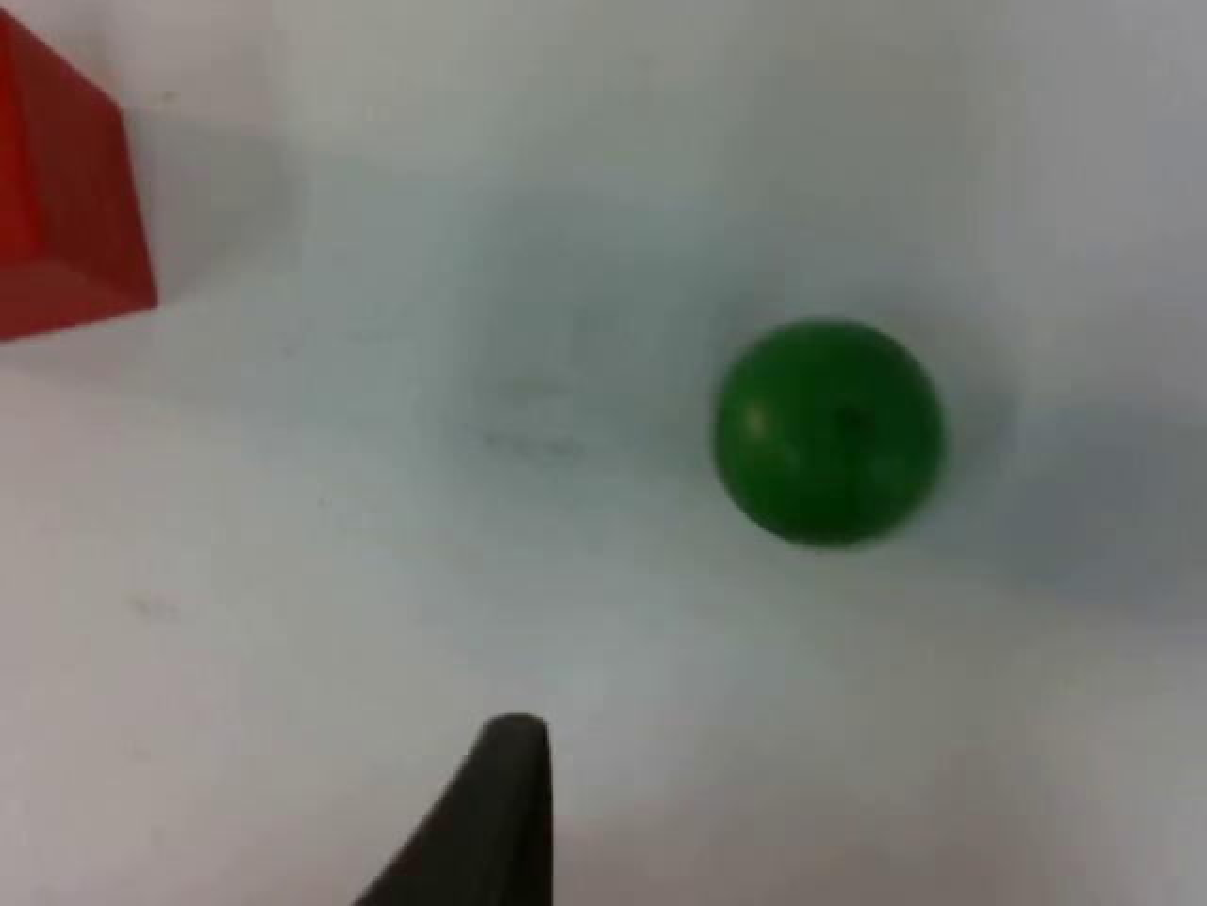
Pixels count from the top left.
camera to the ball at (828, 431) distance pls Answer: About 21 centimeters.
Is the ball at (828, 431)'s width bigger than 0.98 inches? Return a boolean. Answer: True
